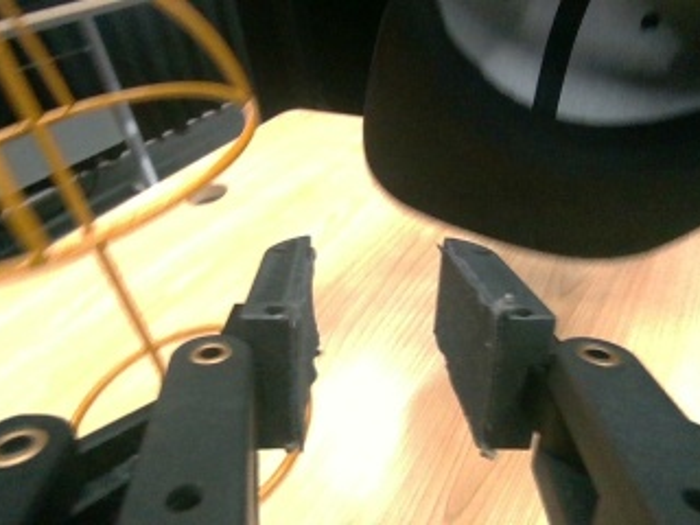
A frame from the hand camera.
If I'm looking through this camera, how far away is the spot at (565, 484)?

2.7 inches, roughly.

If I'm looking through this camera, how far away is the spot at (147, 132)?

87.4 inches, roughly.

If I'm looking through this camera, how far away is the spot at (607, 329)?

12.5 inches, roughly.

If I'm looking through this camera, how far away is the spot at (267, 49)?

59.8 inches, roughly.

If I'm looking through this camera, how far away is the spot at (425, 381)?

11.8 inches, roughly.

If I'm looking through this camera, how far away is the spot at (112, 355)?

13.8 inches, roughly.

